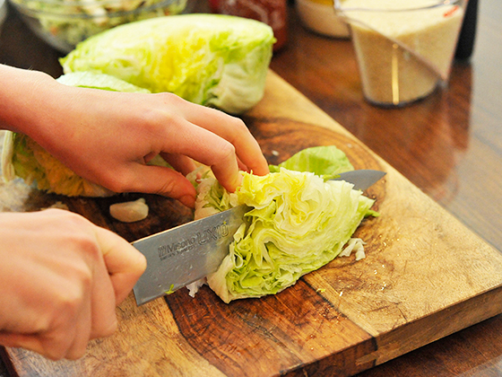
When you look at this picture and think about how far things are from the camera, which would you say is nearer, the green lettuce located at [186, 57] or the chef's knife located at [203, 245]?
Going with the chef's knife.
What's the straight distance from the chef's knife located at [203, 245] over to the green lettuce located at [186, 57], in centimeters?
I'd say 22.7 cm.
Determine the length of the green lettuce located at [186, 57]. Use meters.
Probably 0.191 m.
